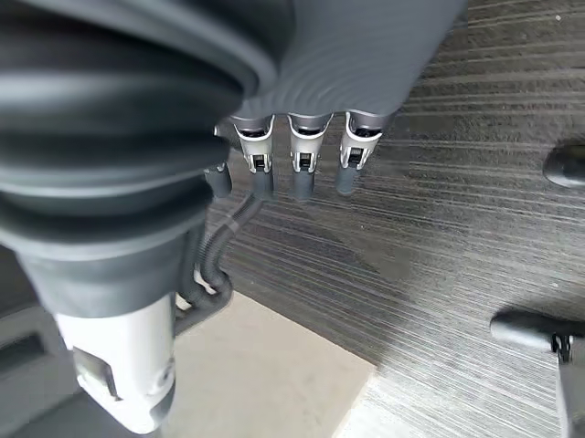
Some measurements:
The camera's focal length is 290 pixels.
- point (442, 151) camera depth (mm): 583
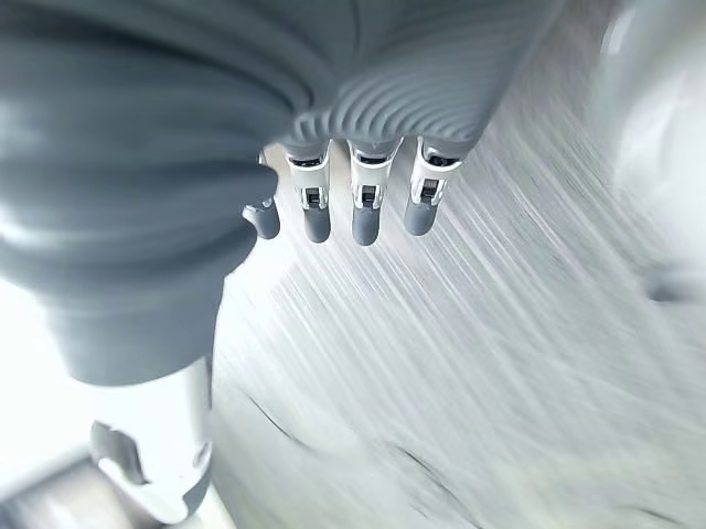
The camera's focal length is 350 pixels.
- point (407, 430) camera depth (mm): 947
